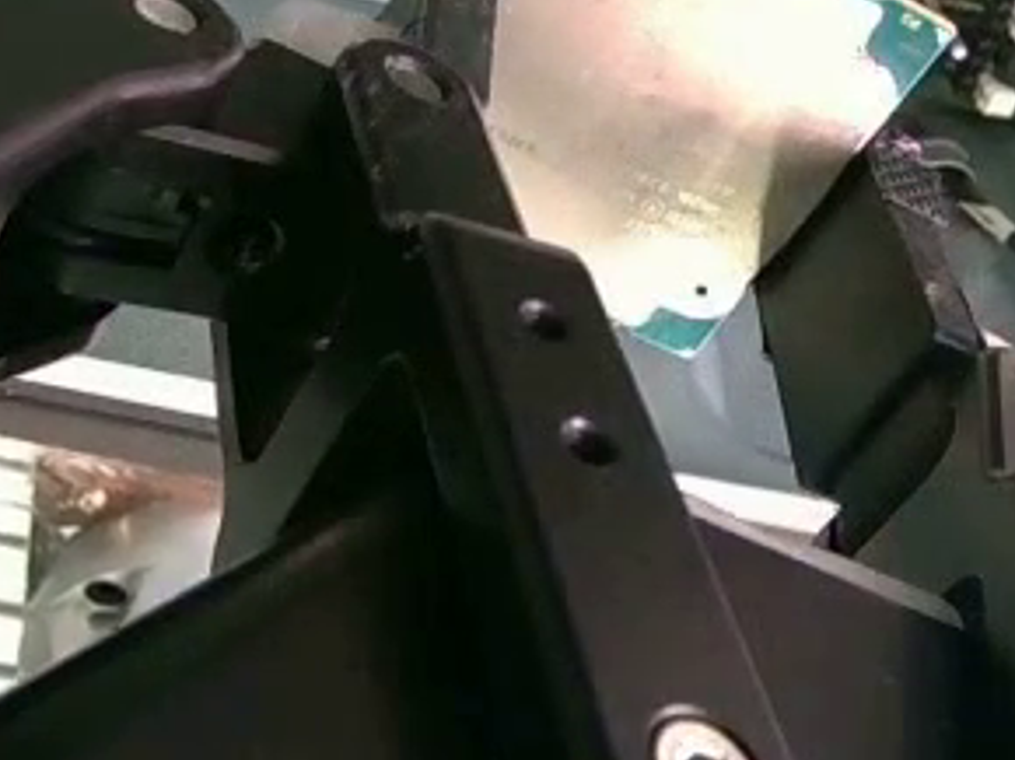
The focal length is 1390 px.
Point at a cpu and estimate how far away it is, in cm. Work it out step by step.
Position in the image: (691, 131)
Endpoints: (499, 9), (820, 195)
Apparent size = √((820 - 499)² + (195 - 9)²) = 371 px
Actual size ≈ 4.1 cm
Depth = focal length · actual size / apparent size = 1390 · 4.1 / 371 = 15.4 cm
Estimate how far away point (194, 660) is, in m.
0.064
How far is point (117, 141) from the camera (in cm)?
9.8
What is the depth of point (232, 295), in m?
0.110
